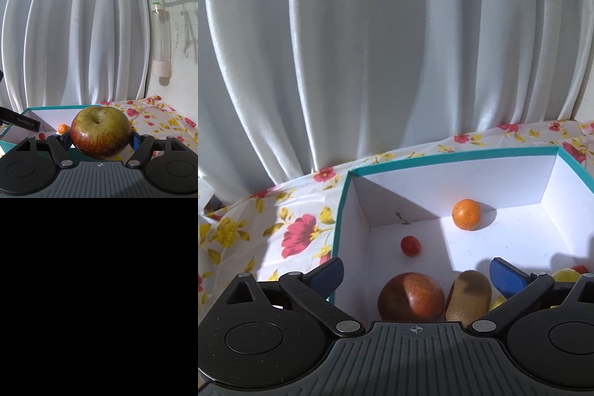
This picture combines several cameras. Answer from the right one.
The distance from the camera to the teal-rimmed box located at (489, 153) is 0.276 meters.
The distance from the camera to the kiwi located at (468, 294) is 0.218 meters.
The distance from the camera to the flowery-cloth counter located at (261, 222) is 0.372 meters.
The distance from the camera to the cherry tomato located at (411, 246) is 0.292 meters.
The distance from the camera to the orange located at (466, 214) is 0.300 meters.
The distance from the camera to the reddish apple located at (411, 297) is 0.203 meters.
